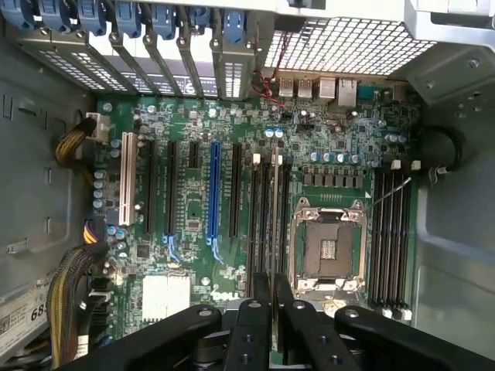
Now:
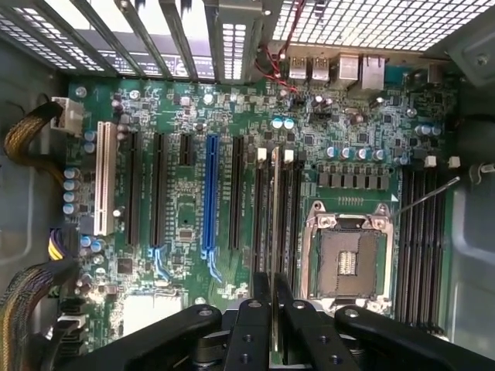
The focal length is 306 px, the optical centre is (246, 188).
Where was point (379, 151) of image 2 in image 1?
[354, 156]
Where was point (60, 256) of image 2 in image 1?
[94, 241]
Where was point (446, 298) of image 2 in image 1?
[411, 279]
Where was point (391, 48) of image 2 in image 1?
[361, 72]
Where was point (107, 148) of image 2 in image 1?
[130, 153]
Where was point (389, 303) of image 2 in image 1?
[363, 282]
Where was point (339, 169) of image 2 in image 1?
[321, 171]
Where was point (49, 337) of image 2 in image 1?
[83, 307]
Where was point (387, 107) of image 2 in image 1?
[362, 118]
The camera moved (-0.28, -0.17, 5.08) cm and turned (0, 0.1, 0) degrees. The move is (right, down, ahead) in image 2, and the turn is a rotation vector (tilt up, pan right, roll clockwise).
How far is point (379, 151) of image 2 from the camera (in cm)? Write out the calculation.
Match in image 1: (354, 156)
Lens distortion: small
With the camera's turn undone = (354, 156) rotated by (0, -0.1, 0) degrees = (353, 156)
Parallax in x = 353 − 379 = -26 px
Pixels from centre = 353 − 246 = 107 px
Depth = (focal length × move right − pixels from centre × move ahead) ÷ parallax = (306 × (-0.28) − 107 × 5.08) ÷ (-26) = (-85.68 − 543.56) ÷ (-26) = -629.24 ÷ (-26) = 24.2 cm
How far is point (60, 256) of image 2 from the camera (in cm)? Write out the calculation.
Match in image 1: (94, 241)
Lens distortion: small
With the camera's turn undone = (94, 241) rotated by (0, -0.1, 0) degrees = (93, 241)
Parallax in x = 93 − 60 = 33 px
Pixels from centre = 93 − 246 = -153 px
Depth = (focal length × move right − pixels from centre × move ahead) ÷ parallax = (306 × (-0.28) − (-153) × 5.08) ÷ 33 = (-85.68 − (-777.24)) ÷ 33 = 691.56 ÷ 33 = 21.0 cm
